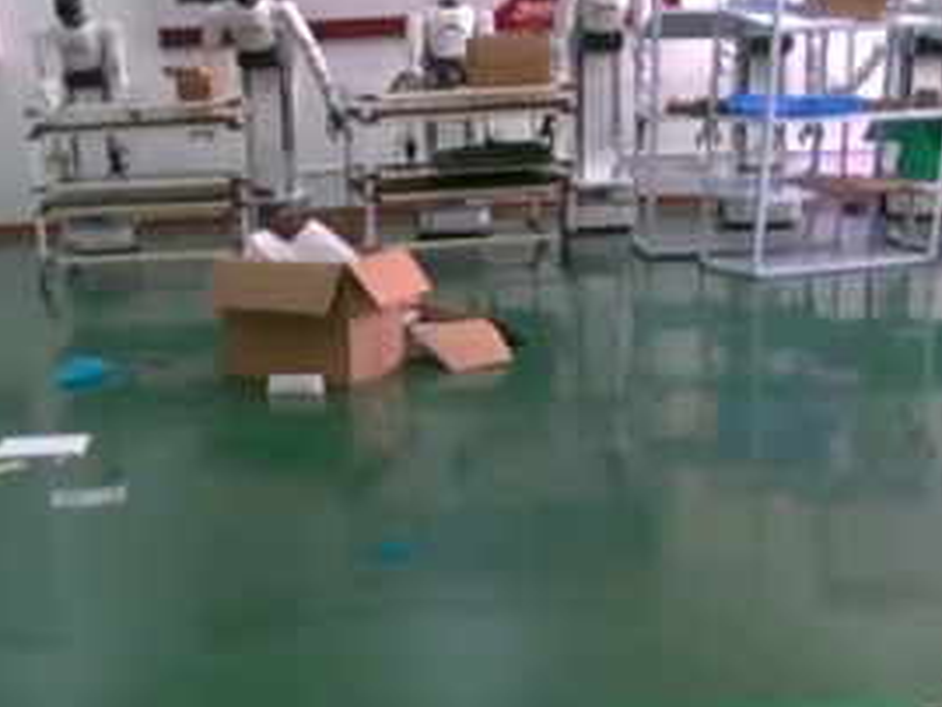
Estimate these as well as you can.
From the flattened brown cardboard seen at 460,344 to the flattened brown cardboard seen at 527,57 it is 248.1 cm.
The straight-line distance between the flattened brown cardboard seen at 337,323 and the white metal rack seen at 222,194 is 241.5 cm.
